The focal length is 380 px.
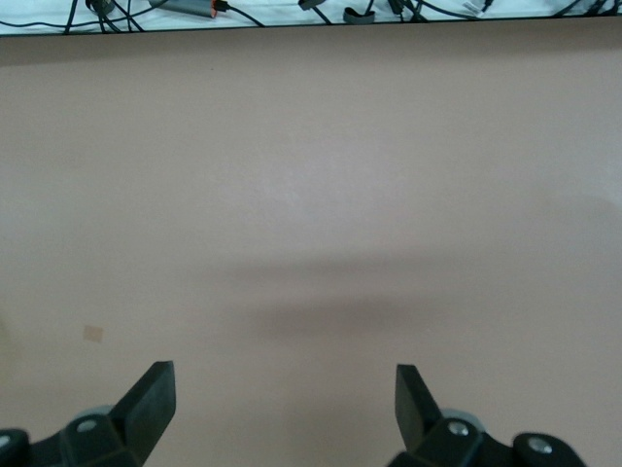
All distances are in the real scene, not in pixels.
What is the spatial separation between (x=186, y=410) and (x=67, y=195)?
0.386 metres

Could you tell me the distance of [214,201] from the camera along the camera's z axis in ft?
1.912

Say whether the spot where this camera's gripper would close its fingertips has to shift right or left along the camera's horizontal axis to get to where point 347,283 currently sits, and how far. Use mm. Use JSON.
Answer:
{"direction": "right", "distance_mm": 64}

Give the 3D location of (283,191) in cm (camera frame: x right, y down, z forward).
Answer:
(-4.7, -6.8, 58.2)

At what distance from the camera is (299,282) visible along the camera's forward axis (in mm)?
585

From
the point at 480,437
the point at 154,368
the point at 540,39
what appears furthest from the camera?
the point at 540,39

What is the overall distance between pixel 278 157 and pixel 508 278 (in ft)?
1.334

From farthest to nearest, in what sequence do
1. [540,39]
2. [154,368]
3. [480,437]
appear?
[540,39], [154,368], [480,437]

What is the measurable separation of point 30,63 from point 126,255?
1.085 feet

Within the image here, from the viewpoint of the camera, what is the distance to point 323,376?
0.589m

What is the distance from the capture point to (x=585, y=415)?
0.591 metres

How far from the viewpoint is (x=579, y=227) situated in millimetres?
584

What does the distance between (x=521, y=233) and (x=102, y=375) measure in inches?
27.41

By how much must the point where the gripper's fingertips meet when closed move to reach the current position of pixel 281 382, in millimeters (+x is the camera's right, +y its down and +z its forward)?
(-40, 172, 425)

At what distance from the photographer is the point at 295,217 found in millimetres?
583

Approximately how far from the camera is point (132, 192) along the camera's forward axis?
0.582m

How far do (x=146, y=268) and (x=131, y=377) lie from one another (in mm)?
175

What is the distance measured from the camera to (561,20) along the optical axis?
57.4 cm

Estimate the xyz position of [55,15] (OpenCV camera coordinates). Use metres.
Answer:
(-0.388, -0.331, 0.562)

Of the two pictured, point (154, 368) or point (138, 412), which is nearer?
point (138, 412)

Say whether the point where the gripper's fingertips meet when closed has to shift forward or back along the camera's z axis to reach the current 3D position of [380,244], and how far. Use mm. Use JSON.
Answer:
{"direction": "forward", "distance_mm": 421}

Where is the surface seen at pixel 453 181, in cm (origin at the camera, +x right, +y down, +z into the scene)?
(21.7, -8.3, 58.2)

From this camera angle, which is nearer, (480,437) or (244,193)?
(480,437)

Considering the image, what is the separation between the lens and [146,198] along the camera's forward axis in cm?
58.3

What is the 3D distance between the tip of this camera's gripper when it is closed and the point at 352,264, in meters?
0.427

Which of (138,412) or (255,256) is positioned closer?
(138,412)

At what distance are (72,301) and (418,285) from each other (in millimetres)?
544
